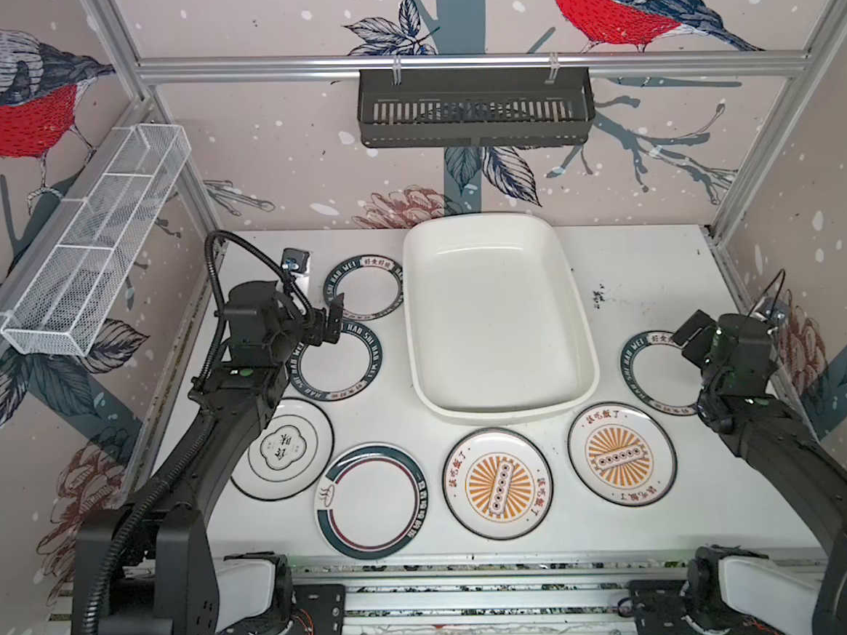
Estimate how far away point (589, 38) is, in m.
0.944
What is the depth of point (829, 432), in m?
0.925
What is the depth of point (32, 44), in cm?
74.5
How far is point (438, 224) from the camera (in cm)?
112.5
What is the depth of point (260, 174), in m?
1.156
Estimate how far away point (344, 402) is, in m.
0.941
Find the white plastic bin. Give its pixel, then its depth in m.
(499, 328), 1.053 m
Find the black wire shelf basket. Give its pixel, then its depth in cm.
(426, 108), 95.7 cm
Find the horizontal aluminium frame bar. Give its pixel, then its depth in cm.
(546, 67), 92.2 cm
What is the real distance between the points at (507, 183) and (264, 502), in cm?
79.9
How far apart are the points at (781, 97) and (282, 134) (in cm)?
97.1
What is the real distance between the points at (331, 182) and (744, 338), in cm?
86.6
